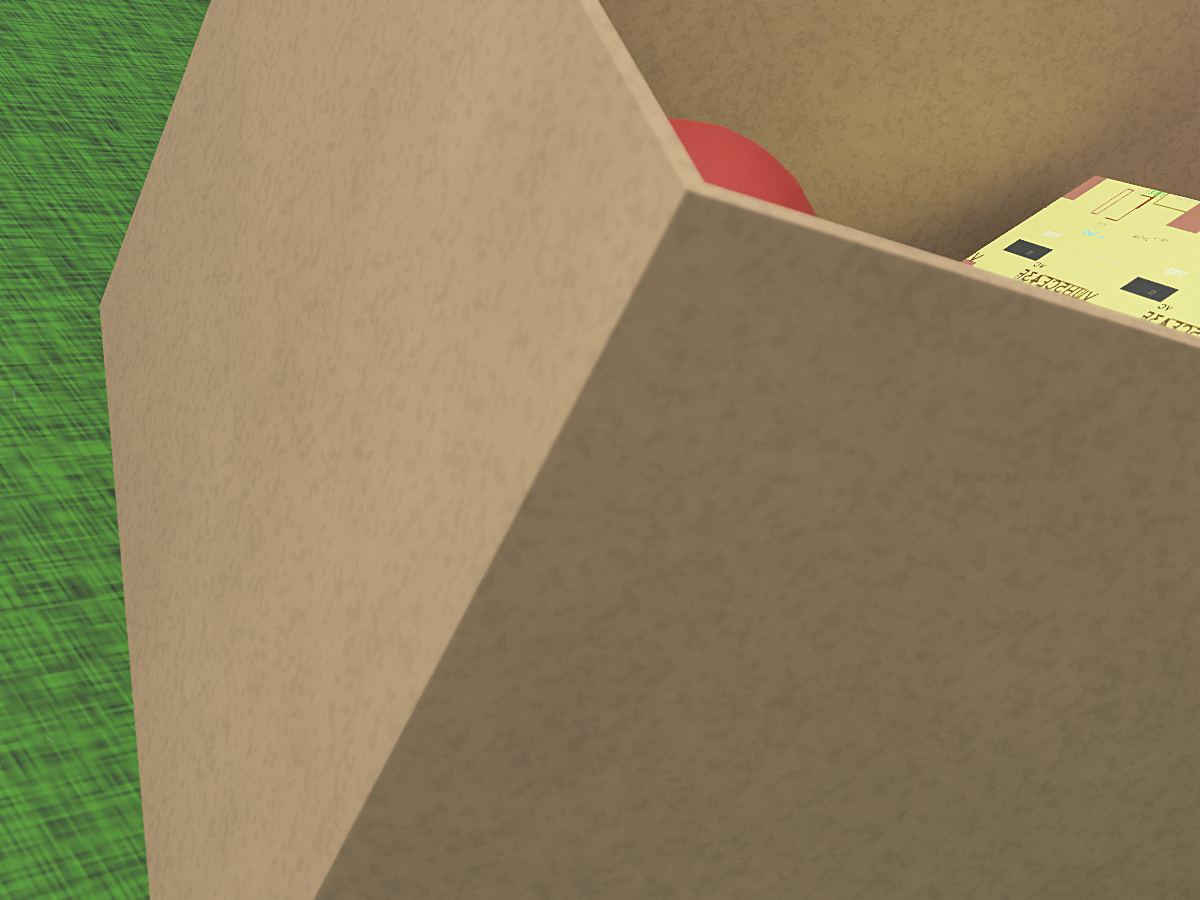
- Let me know the depth of point (1191, 887). Roughly is fine. Spell it out.
- Three hundred eighty-nine millimetres
- Does point (803, 139) fall at a range of less than 300 millimetres from the camera?
- Nope
- Of the two, point (688, 445) and point (1114, 628), which one is farther back?
- Point (1114, 628)
- For this image, is point (148, 142) less than 2000 millimetres away from the camera?
- Yep
